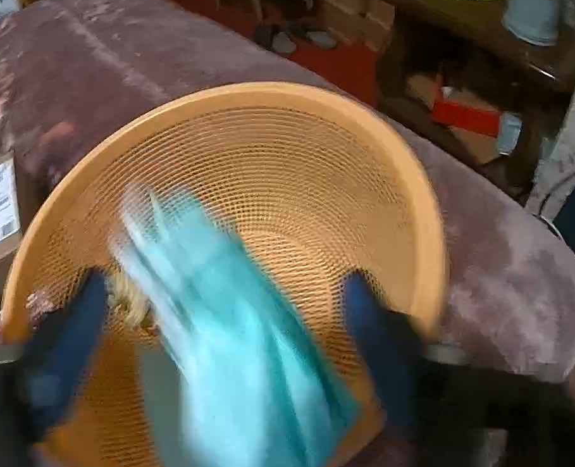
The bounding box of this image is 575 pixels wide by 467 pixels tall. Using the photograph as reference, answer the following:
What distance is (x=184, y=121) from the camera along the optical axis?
28.8 centimetres

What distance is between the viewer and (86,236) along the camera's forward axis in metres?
0.281

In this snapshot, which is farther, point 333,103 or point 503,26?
point 503,26

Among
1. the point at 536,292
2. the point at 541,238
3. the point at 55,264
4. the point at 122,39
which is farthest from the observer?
the point at 122,39

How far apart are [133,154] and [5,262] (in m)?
0.161

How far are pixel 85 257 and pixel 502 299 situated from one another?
1.097ft

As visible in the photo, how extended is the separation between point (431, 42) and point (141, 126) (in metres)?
0.981

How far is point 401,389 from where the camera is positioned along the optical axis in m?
0.083

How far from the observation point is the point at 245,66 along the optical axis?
0.480 meters

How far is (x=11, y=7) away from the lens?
112.7 cm

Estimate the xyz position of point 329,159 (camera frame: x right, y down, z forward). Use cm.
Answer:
(2.9, -5.0, 26.1)

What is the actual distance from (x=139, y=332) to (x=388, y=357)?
0.242 metres

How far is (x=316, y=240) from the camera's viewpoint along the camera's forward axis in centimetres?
30.3

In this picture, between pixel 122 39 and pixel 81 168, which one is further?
pixel 122 39

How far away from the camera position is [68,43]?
58.1cm

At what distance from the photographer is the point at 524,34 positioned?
600 mm

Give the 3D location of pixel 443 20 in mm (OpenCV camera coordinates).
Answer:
(350, -428, 691)
